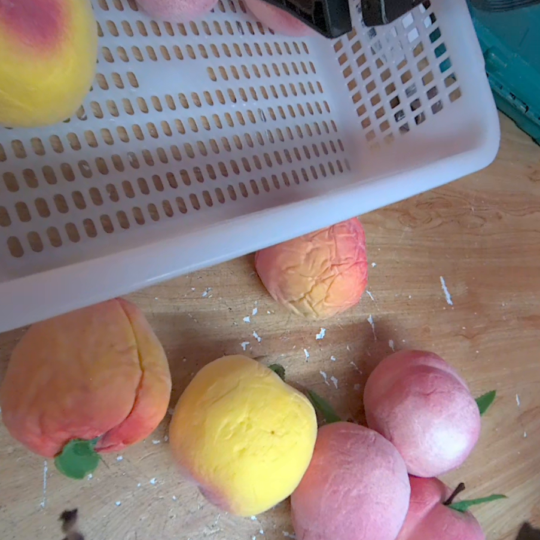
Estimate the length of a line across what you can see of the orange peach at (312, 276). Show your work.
Physical span ≈ 6.4 cm
Edges: (269, 292), (366, 258)
Span in pixels = √((366 − 269)² + (292 − 258)²) = 103 px
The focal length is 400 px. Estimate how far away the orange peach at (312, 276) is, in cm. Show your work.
Depth = focal length × physical span / span in pixels = 400 × 6.4 / 103 = 24.9 cm
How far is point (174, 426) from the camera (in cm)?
20.7
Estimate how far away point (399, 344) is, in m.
0.348
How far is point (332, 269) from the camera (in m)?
0.239
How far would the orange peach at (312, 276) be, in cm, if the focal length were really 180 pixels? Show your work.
Depth = focal length × physical span / span in pixels = 180 × 6.4 / 103 = 11.2 cm
